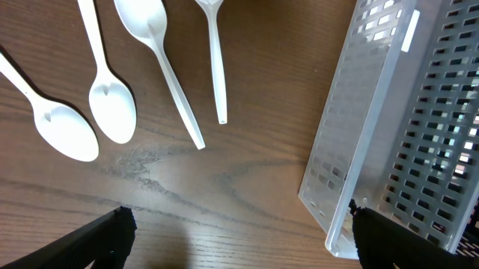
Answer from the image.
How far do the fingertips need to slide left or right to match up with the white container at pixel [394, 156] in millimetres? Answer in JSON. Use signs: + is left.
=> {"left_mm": -185}
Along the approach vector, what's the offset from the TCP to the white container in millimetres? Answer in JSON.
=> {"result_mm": 178}
